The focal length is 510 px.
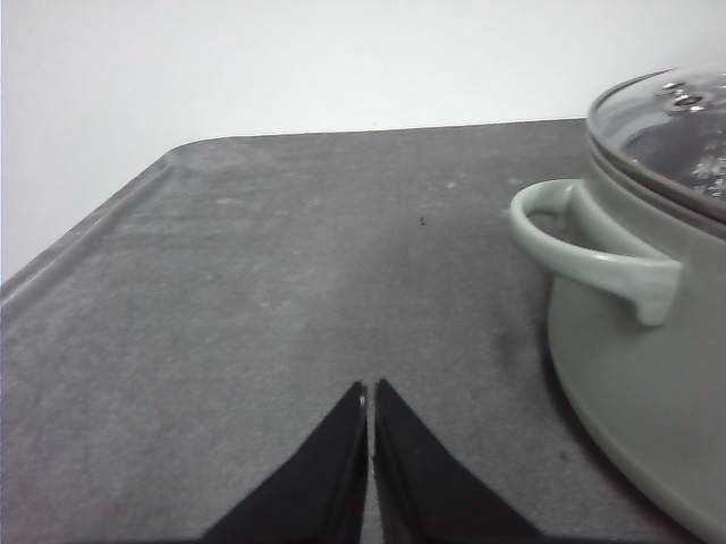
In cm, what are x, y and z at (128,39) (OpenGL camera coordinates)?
(-33.0, 30.9, -68.7)

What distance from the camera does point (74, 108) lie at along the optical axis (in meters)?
0.741

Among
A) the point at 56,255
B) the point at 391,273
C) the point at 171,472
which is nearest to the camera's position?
the point at 171,472

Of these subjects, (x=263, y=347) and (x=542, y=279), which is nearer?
(x=263, y=347)

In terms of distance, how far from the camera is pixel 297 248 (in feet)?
1.489

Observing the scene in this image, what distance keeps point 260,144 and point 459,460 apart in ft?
1.920

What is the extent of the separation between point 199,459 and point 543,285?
0.256 metres

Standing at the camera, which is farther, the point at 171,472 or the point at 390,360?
the point at 390,360

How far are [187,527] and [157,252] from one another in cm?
29.1

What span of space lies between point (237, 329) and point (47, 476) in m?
0.136

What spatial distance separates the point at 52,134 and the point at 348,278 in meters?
0.613

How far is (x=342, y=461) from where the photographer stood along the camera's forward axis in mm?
88

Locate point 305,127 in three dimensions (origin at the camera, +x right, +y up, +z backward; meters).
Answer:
(-0.102, 0.204, -0.731)

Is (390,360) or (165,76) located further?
(165,76)

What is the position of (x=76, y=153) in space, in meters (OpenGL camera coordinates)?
(-0.449, 0.176, -0.774)

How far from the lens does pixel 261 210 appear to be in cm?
53.1

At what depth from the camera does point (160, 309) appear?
389mm

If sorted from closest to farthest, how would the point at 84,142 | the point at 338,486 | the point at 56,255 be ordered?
the point at 338,486, the point at 56,255, the point at 84,142

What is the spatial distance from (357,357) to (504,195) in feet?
0.880

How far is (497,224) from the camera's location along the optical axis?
0.463m

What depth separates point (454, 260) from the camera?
0.418m

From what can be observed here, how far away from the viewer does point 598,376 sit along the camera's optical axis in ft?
0.722

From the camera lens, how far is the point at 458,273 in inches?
15.77
